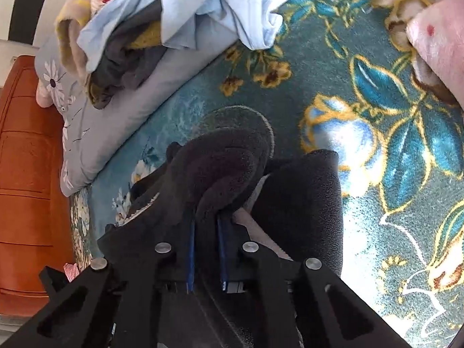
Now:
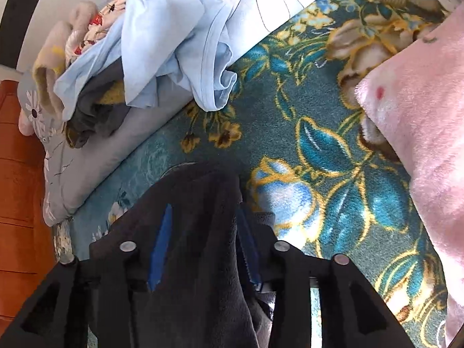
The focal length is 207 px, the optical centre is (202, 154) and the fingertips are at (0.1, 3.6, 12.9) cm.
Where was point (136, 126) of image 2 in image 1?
[169, 72]
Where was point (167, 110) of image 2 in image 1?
[205, 54]
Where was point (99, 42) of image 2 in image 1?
out of view
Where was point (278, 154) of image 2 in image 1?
[334, 91]
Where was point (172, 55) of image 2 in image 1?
out of view
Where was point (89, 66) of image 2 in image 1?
[119, 11]
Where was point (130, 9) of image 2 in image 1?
out of view
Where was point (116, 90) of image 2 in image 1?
[149, 32]
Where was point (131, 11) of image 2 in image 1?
out of view
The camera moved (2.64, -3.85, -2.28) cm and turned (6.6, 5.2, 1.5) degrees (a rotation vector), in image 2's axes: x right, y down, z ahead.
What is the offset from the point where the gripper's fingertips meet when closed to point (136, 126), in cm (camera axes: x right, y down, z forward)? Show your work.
In image 1: (169, 72)
Lens distortion: too large to triangulate
Depth ≈ 30.1 cm
Right of the camera ≈ -10.1 cm
Down from the camera ≈ -4.3 cm
From the fingertips = (right, down, depth) - fingertips = (-10.1, -4.3, 30.1) - (0.1, 3.6, 12.9) = (-10.2, -7.9, 17.2) cm
Between the fingers? no
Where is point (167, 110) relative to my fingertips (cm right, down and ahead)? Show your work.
In image 1: (205, 54)
Lens distortion: too large to triangulate
Depth ≈ 27.7 cm
Right of the camera ≈ -4.8 cm
Down from the camera ≈ -6.1 cm
From the fingertips = (right, down, depth) - fingertips = (-4.8, -6.1, 27.7) - (0.1, 3.6, 12.9) = (-4.9, -9.7, 14.8) cm
Between the fingers? no
